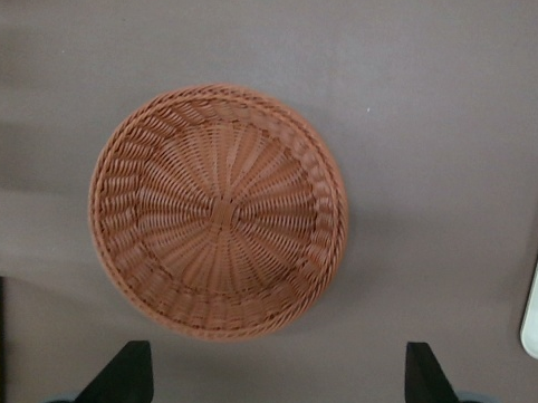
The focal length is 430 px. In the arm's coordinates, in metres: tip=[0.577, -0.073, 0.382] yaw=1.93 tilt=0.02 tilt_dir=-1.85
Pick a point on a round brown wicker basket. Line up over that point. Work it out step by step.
Round brown wicker basket: pixel (220, 209)
Going straight down, the gripper lands at: (308, 207)
Gap right in the picture ≈ -0.108 m
Gap up in the picture ≈ -0.001 m
Picture right, in the arm's axes = (cos(yaw), sin(yaw)) = (cos(1.93), sin(1.93)) = (-0.352, 0.936)
Picture up, in the arm's axes = (-sin(yaw), cos(yaw)) = (-0.936, -0.352)
Move = gap right × picture right + gap up × picture up = -0.108 × (-0.352, 0.936) + (-0.001) × (-0.936, -0.352) = (0.039, -0.101) m
New position = tip + move = (0.577, -0.073) + (0.039, -0.101) = (0.616, -0.174) m
Distance to move = √(0.039² + (-0.101)²) = 0.108 m
Lined up before moving (within 0.02 m)? 0.108 ≥ 0.02, so no
